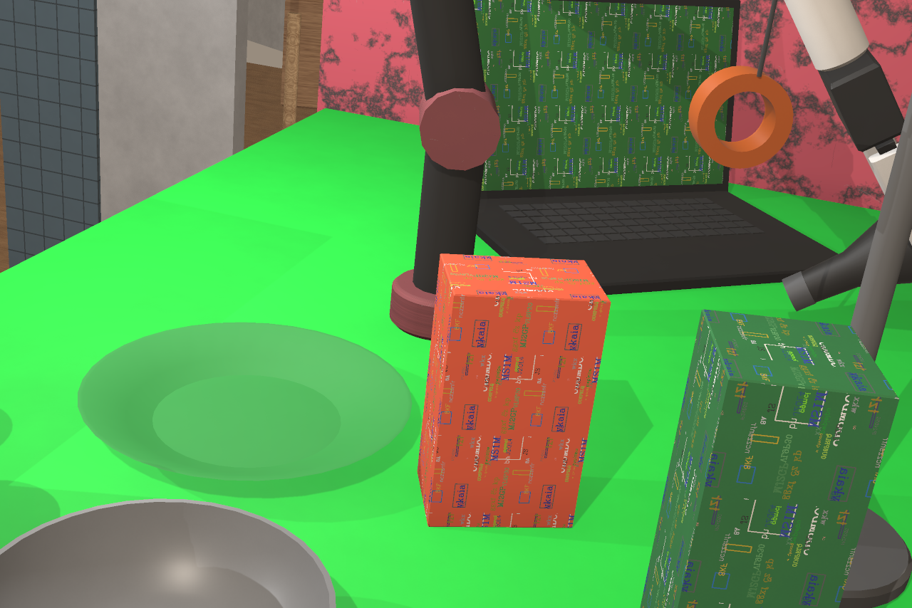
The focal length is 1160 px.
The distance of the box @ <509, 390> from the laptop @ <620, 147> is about 27.1 inches.
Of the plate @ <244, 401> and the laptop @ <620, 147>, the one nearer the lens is the plate.
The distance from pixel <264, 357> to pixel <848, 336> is 17.6 inches.
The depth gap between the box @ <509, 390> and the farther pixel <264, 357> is 7.5 inches.
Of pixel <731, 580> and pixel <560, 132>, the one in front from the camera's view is pixel <731, 580>.
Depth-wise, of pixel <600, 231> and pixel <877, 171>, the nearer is pixel <877, 171>.
